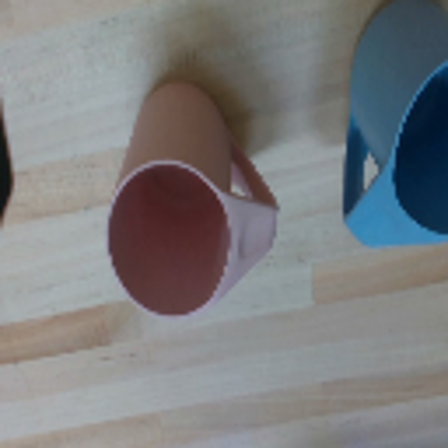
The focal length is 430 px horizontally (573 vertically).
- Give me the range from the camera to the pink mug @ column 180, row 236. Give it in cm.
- 31.5 cm
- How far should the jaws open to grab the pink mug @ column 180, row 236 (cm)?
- 10.8 cm
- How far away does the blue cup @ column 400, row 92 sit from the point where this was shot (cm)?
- 22.8 cm
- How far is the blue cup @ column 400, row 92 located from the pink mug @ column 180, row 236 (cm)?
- 16.3 cm
